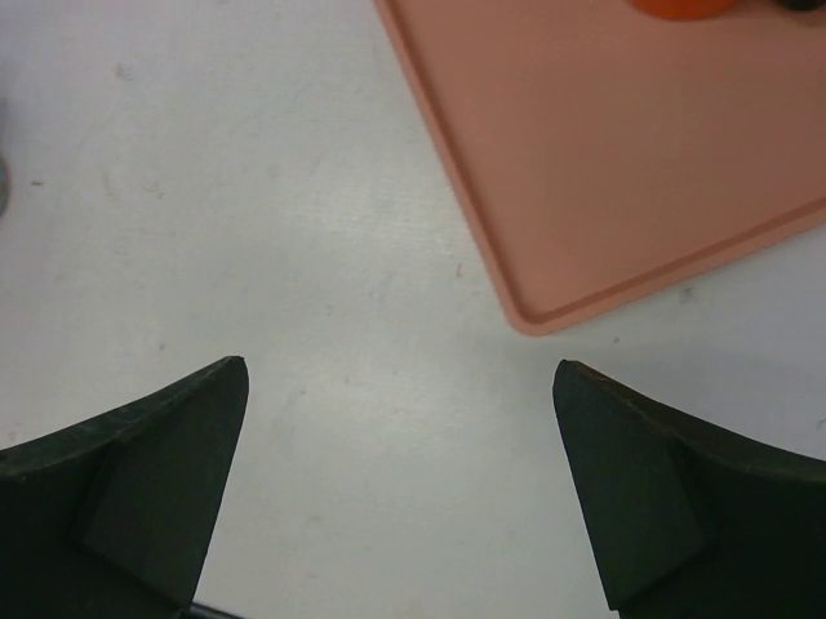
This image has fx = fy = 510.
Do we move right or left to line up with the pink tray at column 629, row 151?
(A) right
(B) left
A
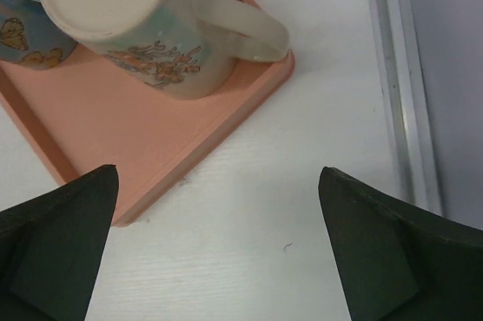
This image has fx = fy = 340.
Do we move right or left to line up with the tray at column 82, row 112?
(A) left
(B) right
A
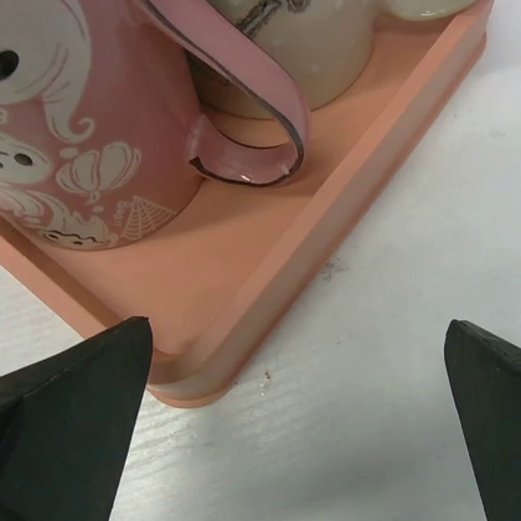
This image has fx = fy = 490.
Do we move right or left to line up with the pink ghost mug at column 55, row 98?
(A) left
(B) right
A
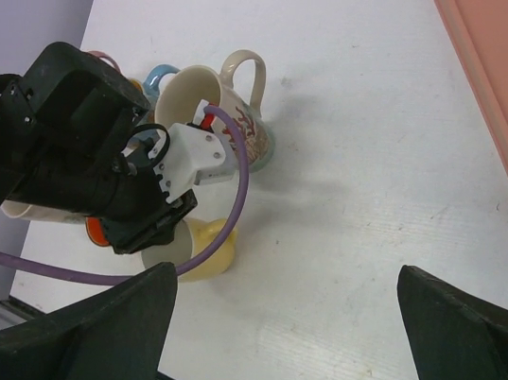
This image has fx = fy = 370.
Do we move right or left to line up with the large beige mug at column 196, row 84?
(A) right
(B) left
B
